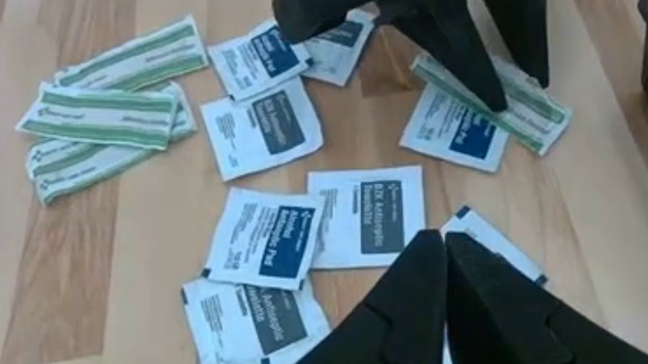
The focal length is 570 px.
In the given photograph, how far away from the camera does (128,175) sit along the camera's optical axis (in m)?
0.31

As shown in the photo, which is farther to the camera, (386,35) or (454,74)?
(386,35)

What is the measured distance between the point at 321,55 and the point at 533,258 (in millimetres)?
161

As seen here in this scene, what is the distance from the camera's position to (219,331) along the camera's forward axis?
25.9 cm

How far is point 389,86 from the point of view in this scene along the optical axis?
0.31m

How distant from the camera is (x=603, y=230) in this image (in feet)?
0.82

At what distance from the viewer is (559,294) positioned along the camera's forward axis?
0.791 feet

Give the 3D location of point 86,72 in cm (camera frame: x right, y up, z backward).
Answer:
(-13.6, 6.4, -34.4)

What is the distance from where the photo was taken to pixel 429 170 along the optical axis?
280 millimetres

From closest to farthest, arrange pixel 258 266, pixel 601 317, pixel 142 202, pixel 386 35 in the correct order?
1. pixel 601 317
2. pixel 258 266
3. pixel 142 202
4. pixel 386 35

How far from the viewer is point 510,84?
0.29 metres

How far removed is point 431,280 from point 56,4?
14.74 inches

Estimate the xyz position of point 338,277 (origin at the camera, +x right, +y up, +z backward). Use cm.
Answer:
(0.8, -4.3, -26.3)

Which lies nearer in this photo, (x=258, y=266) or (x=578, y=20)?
(x=258, y=266)

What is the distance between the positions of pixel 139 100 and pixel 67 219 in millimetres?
73

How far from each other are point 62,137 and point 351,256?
17.4 cm

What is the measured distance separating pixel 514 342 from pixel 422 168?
0.724 feet

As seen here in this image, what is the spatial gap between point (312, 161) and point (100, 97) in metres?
0.13

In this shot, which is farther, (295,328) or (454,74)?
(454,74)

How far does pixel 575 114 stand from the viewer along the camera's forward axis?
0.921 ft

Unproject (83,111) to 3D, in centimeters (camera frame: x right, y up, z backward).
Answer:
(-13.2, 4.0, -32.8)

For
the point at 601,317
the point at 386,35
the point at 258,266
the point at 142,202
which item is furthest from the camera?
the point at 386,35

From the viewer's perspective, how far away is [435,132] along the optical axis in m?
0.29
